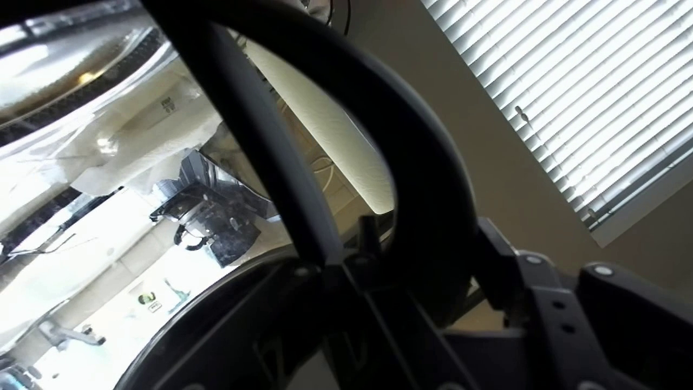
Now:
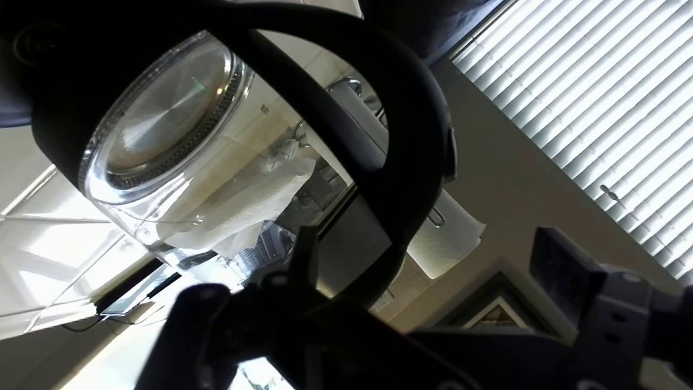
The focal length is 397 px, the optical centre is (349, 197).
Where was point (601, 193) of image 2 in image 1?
[515, 113]
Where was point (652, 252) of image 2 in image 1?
[546, 169]
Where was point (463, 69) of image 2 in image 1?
out of view
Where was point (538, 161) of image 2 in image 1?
[465, 78]
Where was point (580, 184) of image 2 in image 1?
[498, 104]
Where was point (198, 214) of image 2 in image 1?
[112, 147]
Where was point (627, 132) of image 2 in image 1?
[546, 55]
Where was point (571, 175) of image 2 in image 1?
[492, 95]
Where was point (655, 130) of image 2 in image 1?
[569, 55]
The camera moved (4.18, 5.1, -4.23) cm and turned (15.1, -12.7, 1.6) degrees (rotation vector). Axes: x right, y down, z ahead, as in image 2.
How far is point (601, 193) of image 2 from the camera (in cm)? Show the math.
Match in image 1: (515, 113)
Lens distortion: small
Without the rotation = (515, 113) rotated by (-15.1, 12.7, -1.6) degrees = (624, 209)
Disparity in x = 624 − 601 = 23 px
Pixels from centre = 624 − 349 = 275 px
Depth = (focal length × move right − pixels from centre × move ahead) / disparity = (397 × 4.18 − 275 × (-4.23)) / 23 = (1659.46 − (-1163.25)) / 23 = 2822.71 / 23 = 122.7 cm
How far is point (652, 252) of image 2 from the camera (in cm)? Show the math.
Match in image 1: (546, 169)
Lens distortion: small
Without the rotation = (546, 169) rotated by (-15.1, 12.7, -1.6) degrees = (677, 271)
Disparity in x = 677 − 652 = 25 px
Pixels from centre = 677 − 349 = 328 px
Depth = (focal length × move right − pixels from centre × move ahead) / disparity = (397 × 4.18 − 328 × (-4.23)) / 25 = (1659.46 − (-1387.44)) / 25 = 3046.9 / 25 = 121.9 cm
